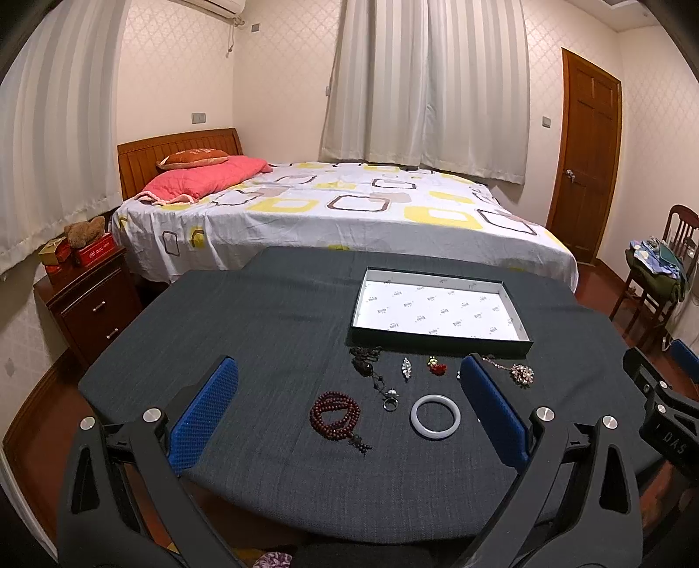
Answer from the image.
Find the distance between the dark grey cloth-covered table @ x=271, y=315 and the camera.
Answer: 50.1 centimetres
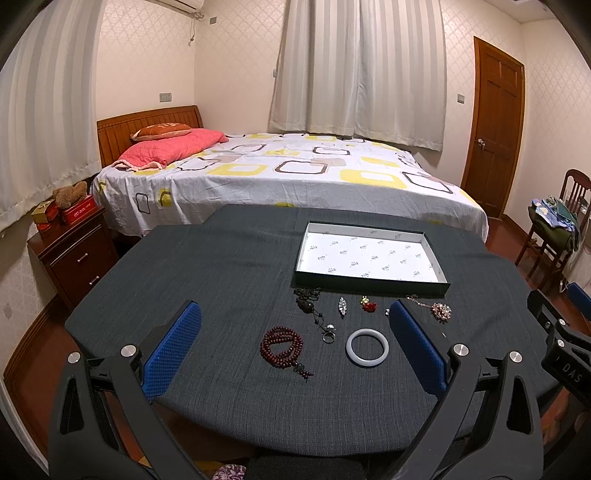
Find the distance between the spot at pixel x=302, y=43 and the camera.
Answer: 150.3 centimetres
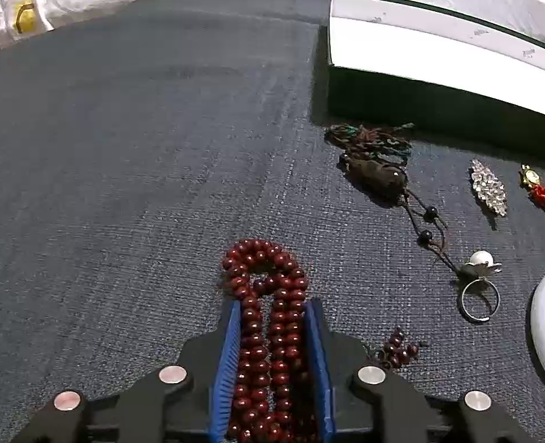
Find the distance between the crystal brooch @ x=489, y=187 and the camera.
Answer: 16.5 centimetres
